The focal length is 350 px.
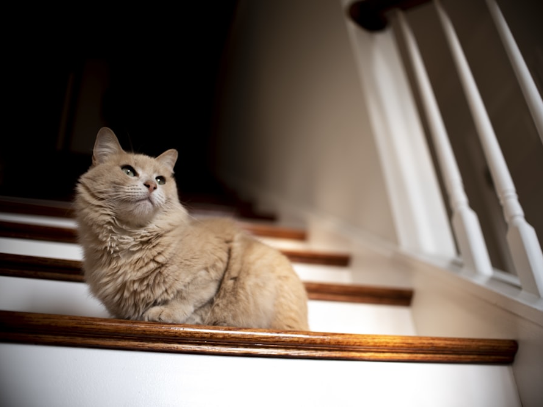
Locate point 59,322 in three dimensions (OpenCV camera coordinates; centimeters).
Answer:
(-40, 23, 68)

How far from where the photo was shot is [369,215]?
1.62m

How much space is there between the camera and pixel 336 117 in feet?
6.41

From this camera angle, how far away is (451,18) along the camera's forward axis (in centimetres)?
151

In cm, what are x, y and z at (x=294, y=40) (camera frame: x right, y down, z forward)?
(18, -125, 268)

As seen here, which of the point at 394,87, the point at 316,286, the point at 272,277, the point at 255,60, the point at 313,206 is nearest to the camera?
the point at 272,277

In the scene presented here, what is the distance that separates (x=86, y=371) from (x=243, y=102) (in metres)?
3.70

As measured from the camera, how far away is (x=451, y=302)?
1.06 m

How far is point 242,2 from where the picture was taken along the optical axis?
12.6ft

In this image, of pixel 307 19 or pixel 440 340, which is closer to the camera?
pixel 440 340

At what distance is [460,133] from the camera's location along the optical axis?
1.74m

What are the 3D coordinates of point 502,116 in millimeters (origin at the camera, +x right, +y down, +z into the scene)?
(980, -371, 1447)

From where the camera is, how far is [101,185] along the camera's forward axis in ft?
2.60

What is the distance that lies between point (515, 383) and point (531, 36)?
947 mm

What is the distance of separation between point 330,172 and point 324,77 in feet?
1.98

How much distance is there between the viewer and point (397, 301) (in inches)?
48.4

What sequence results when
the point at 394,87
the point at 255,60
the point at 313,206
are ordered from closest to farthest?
1. the point at 394,87
2. the point at 313,206
3. the point at 255,60

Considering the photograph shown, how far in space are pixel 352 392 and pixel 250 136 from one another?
10.8 feet

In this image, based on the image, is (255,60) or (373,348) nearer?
(373,348)

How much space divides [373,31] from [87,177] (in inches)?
54.4

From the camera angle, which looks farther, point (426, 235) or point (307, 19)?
point (307, 19)

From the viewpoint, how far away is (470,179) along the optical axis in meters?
1.72

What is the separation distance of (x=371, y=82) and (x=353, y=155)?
0.37m
